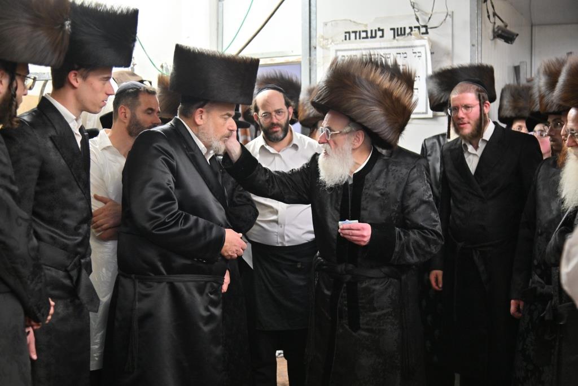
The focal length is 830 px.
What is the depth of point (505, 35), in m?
5.46
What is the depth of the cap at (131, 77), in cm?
470.0
